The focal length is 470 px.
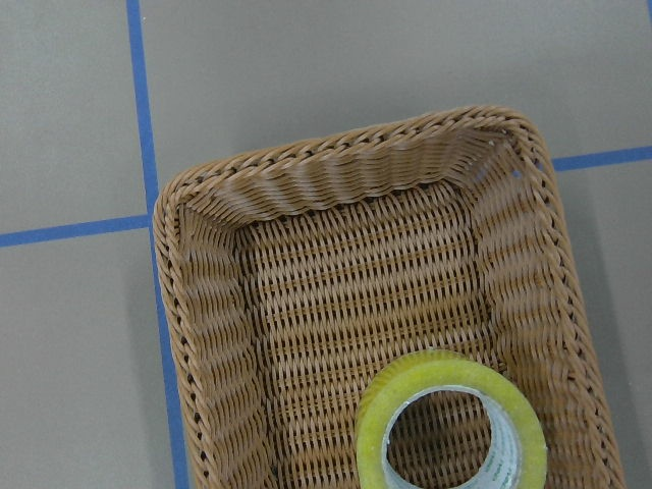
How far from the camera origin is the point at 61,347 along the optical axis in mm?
354

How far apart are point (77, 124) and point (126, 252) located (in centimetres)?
10.8

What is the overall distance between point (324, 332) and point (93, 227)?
19.3cm

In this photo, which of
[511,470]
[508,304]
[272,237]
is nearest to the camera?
[511,470]

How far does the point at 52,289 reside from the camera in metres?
0.357

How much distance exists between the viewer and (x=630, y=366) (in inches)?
13.39

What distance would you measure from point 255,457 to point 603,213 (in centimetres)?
30.5

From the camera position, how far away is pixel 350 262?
0.342 metres

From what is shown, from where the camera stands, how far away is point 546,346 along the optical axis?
0.297 meters

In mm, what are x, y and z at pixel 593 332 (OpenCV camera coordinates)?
(194, 62, 343)

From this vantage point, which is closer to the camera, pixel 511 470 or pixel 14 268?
pixel 511 470

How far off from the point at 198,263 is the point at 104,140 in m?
0.139

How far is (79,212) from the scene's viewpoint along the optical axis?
0.361 m

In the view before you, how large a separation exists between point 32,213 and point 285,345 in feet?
0.724

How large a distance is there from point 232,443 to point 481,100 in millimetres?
302

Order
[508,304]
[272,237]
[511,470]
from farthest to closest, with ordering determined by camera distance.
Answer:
[272,237] > [508,304] > [511,470]

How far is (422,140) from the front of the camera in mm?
296

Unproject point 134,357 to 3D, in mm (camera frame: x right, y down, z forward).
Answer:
(-142, 82, 351)

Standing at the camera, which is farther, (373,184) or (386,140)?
(373,184)

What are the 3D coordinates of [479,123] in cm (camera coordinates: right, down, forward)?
(9.4, -7.5, 28.9)

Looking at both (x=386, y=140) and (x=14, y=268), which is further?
(x=14, y=268)

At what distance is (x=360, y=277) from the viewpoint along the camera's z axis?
0.342 m

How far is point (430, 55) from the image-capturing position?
1.190 ft
